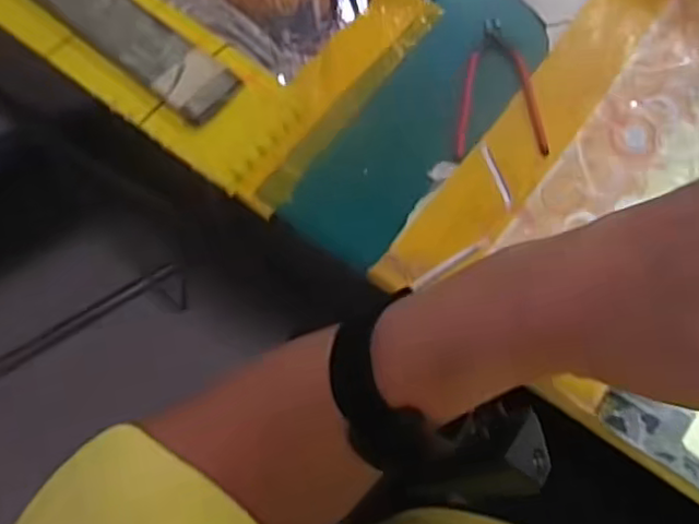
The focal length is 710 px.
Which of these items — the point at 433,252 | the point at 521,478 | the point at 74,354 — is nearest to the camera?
the point at 521,478

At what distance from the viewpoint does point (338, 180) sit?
0.475 meters

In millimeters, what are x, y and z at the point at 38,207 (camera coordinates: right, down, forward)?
(-483, -95, 1253)

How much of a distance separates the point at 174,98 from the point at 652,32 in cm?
34.5

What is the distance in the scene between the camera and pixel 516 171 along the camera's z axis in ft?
1.513

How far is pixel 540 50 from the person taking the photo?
0.491m

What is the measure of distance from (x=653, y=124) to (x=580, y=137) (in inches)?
2.22

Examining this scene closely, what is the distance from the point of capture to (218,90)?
48.9 centimetres

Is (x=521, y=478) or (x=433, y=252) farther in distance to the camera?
(x=433, y=252)

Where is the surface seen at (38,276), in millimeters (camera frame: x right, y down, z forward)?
(-503, 16, 1315)

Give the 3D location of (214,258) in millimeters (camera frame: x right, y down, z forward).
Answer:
(-225, -14, 1325)

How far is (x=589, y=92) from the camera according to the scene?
1.563 ft

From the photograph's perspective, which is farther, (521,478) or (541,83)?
(541,83)

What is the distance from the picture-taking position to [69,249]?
1310 mm

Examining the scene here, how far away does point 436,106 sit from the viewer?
48.6 centimetres

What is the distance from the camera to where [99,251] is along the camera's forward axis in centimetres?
132.4

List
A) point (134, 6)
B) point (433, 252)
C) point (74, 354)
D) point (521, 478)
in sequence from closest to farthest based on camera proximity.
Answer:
point (521, 478), point (433, 252), point (134, 6), point (74, 354)

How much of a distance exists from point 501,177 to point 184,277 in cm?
96.7

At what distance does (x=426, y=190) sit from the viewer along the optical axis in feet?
1.527

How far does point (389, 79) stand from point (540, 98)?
10.8 cm

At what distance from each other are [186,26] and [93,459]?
309 millimetres

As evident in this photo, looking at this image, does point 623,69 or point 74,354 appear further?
point 74,354

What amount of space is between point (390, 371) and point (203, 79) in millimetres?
289
